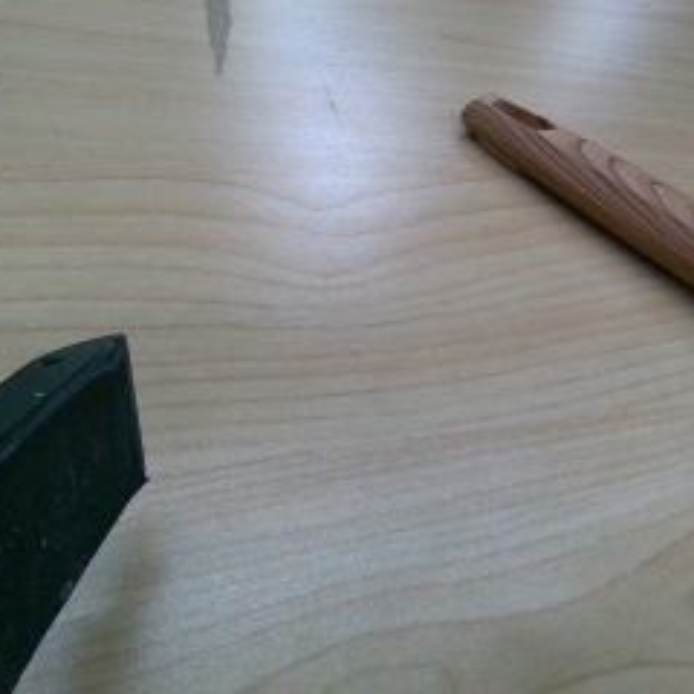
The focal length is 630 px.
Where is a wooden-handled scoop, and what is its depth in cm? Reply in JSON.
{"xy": [689, 238], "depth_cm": 17.3}
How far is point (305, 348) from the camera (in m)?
0.142
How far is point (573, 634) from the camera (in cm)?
11.5
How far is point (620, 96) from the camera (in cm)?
25.2
